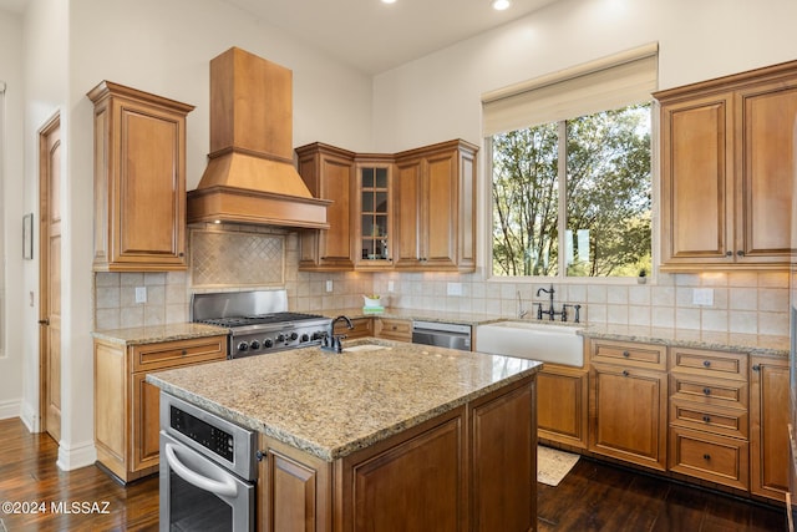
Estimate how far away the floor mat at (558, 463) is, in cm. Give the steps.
Edge pixels: (536, 457), (580, 457)
Actual size: about 29.9 cm
Apparent size = 580 - 536 = 44 px
Focal length: about 450 px
Depth = focal length * actual size / apparent size = 450 * 29.9 / 44 = 305.8 cm
